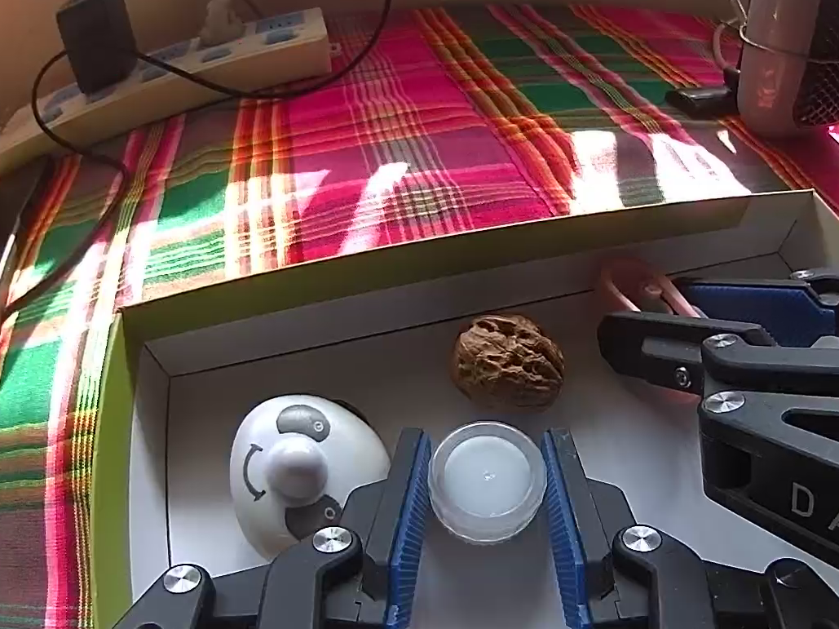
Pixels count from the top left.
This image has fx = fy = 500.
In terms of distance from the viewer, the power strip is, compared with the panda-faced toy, farther.
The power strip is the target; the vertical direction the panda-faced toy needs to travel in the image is up.
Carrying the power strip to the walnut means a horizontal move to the right in the frame.
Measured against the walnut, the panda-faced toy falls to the left in the image.
